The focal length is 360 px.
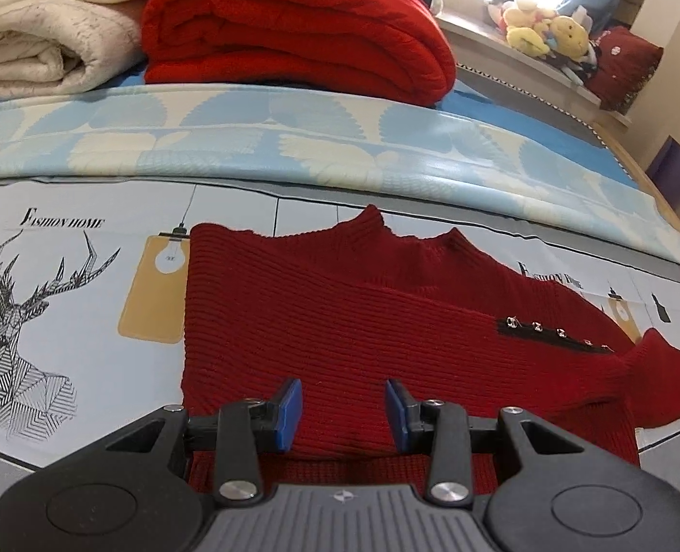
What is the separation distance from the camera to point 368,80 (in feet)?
1.894

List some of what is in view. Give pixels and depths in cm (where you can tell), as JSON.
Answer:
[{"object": "printed bed sheet", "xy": [66, 314], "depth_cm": 25.2}, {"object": "folded red blanket", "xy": [299, 34], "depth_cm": 49.2}, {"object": "pale blue leaf-pattern mat", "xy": [308, 136], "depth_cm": 48.2}, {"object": "cream blanket", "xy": [42, 39]}]

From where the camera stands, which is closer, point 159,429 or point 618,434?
point 159,429

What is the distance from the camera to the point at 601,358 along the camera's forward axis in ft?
1.003

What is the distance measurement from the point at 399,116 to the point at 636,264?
1.785 feet

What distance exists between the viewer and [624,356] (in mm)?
323

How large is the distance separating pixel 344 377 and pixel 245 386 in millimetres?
73

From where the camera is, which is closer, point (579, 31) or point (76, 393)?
point (76, 393)

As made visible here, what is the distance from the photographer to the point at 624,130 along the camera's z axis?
1048 mm

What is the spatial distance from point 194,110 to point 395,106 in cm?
34.1

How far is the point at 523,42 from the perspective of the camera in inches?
35.00

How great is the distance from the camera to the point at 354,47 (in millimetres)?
519

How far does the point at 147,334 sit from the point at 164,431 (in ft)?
0.722

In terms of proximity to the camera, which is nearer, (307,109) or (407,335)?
(407,335)

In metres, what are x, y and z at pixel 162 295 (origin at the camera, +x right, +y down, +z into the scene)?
(-0.156, 0.015, 0.290)

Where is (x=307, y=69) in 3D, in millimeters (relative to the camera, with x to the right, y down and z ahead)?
(-57, -361, 554)

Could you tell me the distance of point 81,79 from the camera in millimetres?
434

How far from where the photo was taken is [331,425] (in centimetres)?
23.2
